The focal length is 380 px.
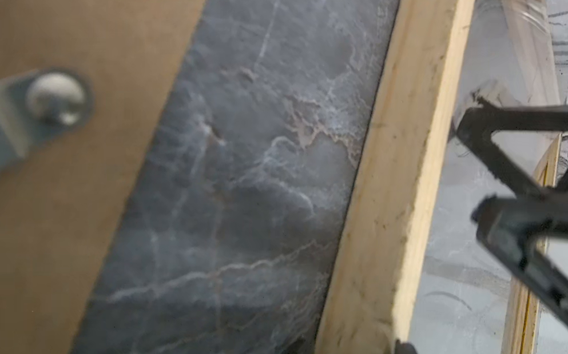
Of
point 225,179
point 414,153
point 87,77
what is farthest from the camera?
point 414,153

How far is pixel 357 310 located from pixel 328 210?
2.5 centimetres

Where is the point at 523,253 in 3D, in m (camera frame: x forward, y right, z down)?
(0.104, 0.071, 0.022)

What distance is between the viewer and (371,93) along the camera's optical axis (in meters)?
0.111

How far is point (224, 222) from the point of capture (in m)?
0.078

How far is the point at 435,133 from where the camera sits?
4.00 inches

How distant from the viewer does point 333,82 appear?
97 mm

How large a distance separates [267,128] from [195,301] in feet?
0.110

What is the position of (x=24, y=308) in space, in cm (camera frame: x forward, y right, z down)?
(5.6, -3.1, 1.5)

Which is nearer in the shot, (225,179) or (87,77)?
(87,77)

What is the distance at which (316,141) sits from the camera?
0.095 metres

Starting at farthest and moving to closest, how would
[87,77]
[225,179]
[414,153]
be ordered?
[414,153], [225,179], [87,77]

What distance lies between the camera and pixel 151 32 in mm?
61

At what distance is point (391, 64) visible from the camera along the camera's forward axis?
0.111 m

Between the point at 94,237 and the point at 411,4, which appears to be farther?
the point at 411,4

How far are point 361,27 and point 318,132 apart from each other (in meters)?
0.032

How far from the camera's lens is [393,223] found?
0.099 meters

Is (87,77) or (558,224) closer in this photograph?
(87,77)

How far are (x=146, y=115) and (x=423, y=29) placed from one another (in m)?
0.084

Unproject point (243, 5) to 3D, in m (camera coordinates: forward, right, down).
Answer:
(0.073, -0.007, -0.031)

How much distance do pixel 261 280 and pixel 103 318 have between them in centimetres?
3.2

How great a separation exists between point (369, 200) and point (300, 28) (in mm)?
47

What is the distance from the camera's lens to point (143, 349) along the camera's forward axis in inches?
2.79
